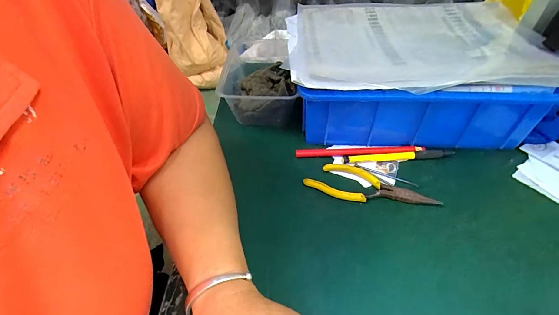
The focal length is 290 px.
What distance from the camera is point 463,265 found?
0.267 meters

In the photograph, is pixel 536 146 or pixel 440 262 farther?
pixel 536 146

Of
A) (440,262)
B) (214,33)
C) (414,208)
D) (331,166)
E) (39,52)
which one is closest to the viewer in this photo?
(39,52)

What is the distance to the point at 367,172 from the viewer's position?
33.3 centimetres

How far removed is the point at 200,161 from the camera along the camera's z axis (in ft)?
0.878

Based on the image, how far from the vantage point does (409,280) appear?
0.851 ft

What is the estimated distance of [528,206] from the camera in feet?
1.018

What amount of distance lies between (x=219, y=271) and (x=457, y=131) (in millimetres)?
318

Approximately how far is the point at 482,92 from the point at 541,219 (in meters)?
0.146

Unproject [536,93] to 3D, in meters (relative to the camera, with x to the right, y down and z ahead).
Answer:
(0.275, -0.068, 0.306)

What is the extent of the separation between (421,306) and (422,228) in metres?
0.078

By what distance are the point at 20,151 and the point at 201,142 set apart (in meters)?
0.160

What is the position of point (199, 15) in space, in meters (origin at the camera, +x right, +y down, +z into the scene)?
(-0.512, -0.904, 1.825)

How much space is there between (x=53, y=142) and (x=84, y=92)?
2.9cm

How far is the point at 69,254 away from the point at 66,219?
1.8cm

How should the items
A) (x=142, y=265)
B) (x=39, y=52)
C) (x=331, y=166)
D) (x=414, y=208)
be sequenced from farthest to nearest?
(x=331, y=166) > (x=414, y=208) > (x=142, y=265) > (x=39, y=52)

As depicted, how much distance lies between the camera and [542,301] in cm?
24.2

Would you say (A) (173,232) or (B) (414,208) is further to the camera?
(B) (414,208)

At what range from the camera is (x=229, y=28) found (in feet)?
6.935

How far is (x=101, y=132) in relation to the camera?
0.159 meters

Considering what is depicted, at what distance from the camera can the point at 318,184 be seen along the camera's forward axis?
1.063ft

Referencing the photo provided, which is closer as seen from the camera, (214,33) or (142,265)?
(142,265)

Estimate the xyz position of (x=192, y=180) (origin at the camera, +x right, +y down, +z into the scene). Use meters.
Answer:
(-0.076, 0.020, 0.249)
